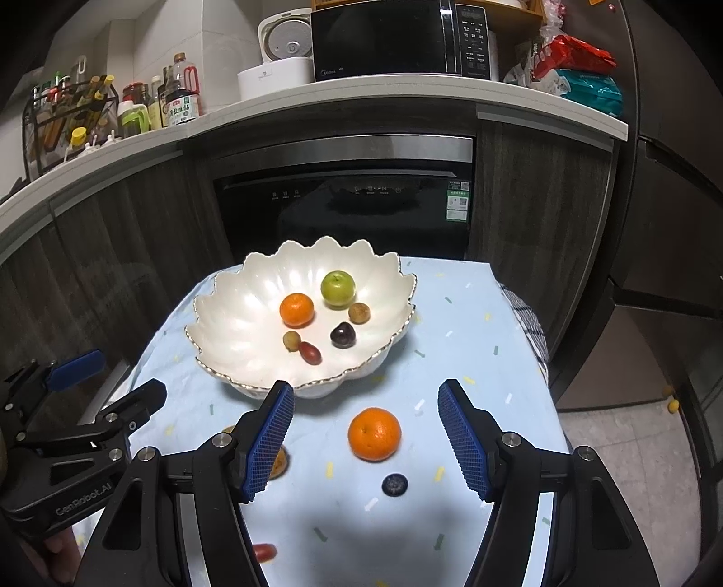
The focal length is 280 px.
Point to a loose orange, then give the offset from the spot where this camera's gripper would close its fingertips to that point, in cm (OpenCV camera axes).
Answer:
(374, 434), offset (0.6, 6.3, 8.2)

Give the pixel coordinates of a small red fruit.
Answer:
(265, 552)

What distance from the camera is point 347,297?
0.370 meters

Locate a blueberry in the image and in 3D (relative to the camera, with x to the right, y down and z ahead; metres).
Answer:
[395,485], at (0.024, 0.141, 0.193)

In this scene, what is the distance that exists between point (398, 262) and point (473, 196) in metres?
0.263

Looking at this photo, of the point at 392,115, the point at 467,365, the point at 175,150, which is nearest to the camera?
the point at 467,365

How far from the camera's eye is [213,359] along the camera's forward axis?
0.890 feet

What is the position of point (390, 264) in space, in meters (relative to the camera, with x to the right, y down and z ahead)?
(0.034, -0.063, 0.373)

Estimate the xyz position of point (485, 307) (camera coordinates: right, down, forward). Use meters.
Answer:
(0.170, -0.005, 0.371)

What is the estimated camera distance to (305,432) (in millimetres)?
250

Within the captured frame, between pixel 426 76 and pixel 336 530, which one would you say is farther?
pixel 426 76

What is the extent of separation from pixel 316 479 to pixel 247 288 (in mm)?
291

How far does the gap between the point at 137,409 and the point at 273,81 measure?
885 millimetres

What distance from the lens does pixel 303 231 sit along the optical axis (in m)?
0.608

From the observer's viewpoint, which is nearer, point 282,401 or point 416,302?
point 282,401

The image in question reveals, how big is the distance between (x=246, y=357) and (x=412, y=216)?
1.350 feet

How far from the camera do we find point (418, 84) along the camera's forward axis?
346 millimetres

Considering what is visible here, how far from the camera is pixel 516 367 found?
11.10 inches

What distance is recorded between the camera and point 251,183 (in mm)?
543

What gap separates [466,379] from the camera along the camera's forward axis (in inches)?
11.16
